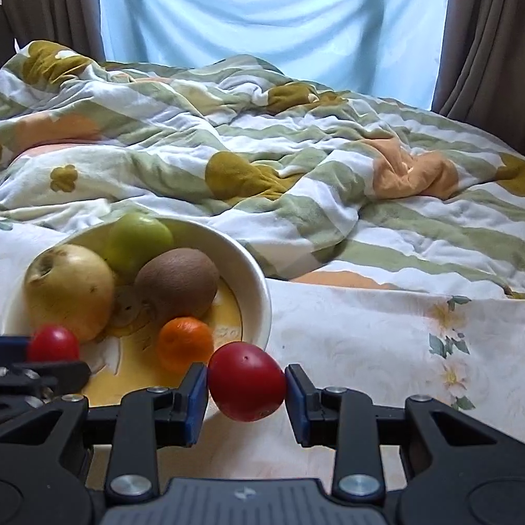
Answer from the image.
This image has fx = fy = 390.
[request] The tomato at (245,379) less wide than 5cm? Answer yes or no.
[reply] yes
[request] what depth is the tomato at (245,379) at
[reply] 12.3cm
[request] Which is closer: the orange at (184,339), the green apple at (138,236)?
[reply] the orange
